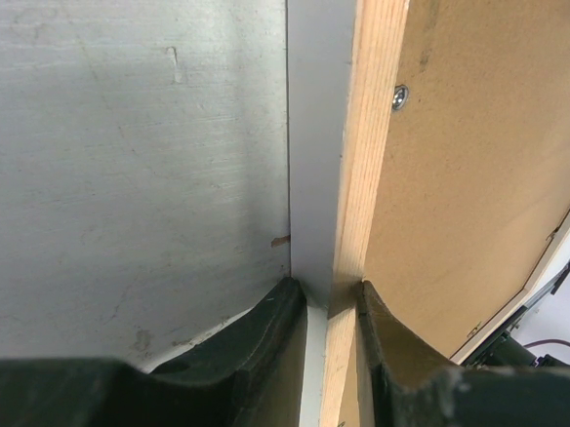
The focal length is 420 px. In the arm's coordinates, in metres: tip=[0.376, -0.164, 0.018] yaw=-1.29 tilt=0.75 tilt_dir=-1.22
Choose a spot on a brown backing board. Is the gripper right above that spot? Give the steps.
Brown backing board: at (524, 72)
Spot straight below the gripper: (311, 272)
Gap right in the picture ~ 0.111 m
Gap up in the picture ~ 0.040 m
Picture right, in the arm's axes = (cos(yaw), sin(yaw)) = (cos(-1.29), sin(-1.29)) = (0.277, -0.961)
Picture up, in the arm's axes = (-sin(yaw), cos(yaw)) = (0.961, 0.277)
Move = gap right * picture right + gap up * picture up = 0.111 * (0.277, -0.961) + 0.040 * (0.961, 0.277) = (0.069, -0.096) m
Goal = tip + move = (0.376, -0.164) + (0.069, -0.096) = (0.445, -0.260) m
Length of the move = sqrt(0.069**2 + (-0.096)**2) = 0.118 m
Lined up (within 0.02 m)? 0.118 >= 0.02, so no
